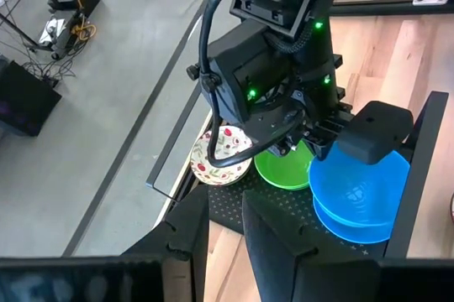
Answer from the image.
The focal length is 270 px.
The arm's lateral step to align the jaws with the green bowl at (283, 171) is 13.5 cm to the right.
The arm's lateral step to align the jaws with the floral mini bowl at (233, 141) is 5.1 cm to the right.
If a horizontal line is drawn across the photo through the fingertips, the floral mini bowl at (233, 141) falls above it.
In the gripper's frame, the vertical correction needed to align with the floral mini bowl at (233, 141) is 10.2 cm down.
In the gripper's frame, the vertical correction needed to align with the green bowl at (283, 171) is 13.8 cm down.
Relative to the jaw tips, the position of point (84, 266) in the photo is lower.
